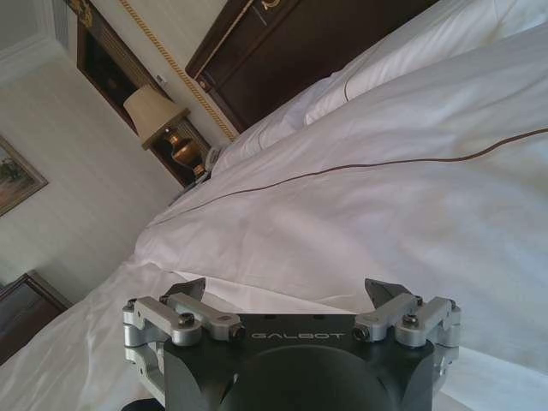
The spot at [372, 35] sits 118.0cm from the camera.
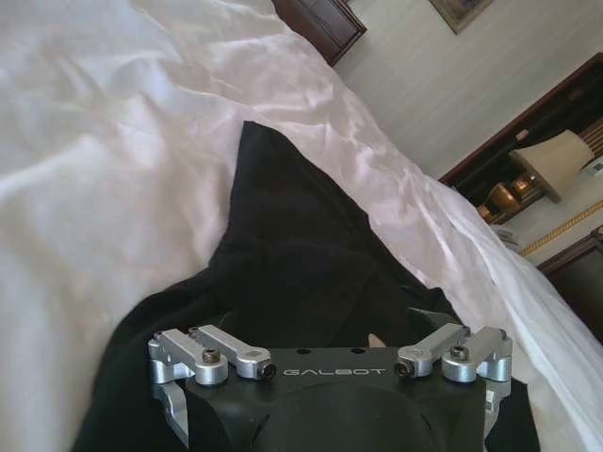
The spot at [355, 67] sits 327.4cm from the camera.
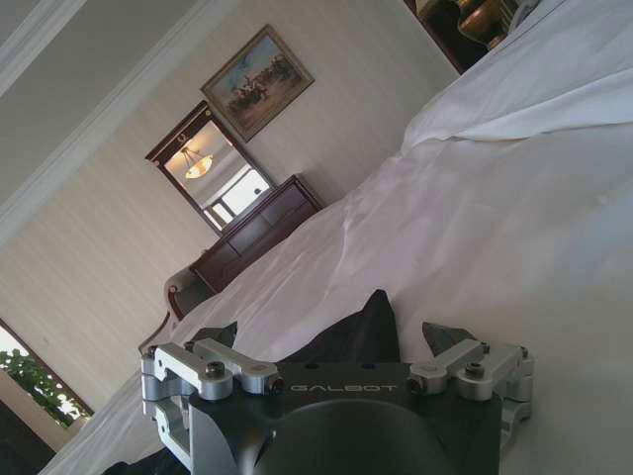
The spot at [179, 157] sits 343.3cm from the camera.
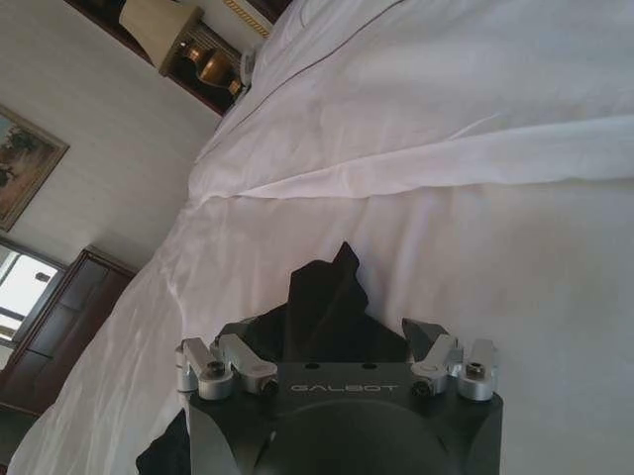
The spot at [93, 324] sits 275.0cm from the camera.
